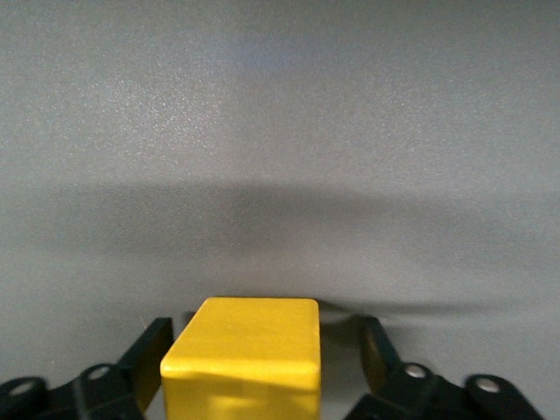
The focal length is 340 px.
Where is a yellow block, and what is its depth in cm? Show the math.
Location: (243, 362)
Edges: (164, 358), (319, 358)
Span in pixels = 319 - 164 = 155 px
Physical span ~ 4.9 cm
Depth = focal length * physical span / span in pixels = 340 * 4.9 / 155 = 10.7 cm
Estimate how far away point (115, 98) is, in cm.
14.2
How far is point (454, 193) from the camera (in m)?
0.138
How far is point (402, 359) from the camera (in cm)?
15.0
